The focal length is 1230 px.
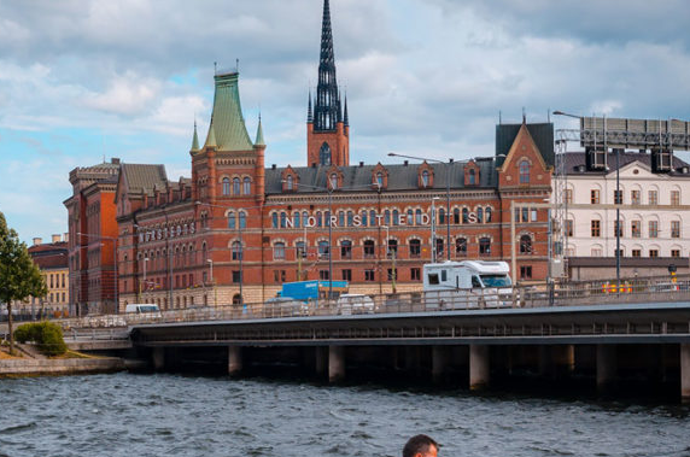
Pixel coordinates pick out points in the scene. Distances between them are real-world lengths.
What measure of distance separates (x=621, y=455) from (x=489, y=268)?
42.7m

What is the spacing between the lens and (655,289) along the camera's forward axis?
49.1m

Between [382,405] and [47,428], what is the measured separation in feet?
50.3

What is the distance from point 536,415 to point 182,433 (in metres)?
13.3

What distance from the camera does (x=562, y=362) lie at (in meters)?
68.1

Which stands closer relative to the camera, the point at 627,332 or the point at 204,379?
the point at 627,332

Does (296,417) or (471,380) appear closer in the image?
(296,417)

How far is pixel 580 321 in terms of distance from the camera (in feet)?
176

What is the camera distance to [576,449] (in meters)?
32.9

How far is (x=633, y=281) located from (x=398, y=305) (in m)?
12.5

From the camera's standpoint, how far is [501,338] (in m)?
57.8

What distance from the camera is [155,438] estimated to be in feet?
122

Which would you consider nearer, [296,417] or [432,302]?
[296,417]

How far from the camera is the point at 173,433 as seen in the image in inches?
1524

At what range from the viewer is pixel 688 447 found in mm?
32832

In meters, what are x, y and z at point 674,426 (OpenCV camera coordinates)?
(10.38, 6.24, 39.02)

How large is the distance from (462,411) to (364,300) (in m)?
25.0

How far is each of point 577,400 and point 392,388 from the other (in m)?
13.9

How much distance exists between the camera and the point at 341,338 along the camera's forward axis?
6987cm

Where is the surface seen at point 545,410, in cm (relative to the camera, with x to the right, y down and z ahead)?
(752, 684, 4625)

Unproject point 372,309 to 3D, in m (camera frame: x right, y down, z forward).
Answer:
(1.49, 4.48, 67.82)

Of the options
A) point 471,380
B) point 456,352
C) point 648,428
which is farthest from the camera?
point 456,352

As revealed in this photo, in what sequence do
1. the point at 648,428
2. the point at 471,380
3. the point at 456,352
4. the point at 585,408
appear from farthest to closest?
1. the point at 456,352
2. the point at 471,380
3. the point at 585,408
4. the point at 648,428
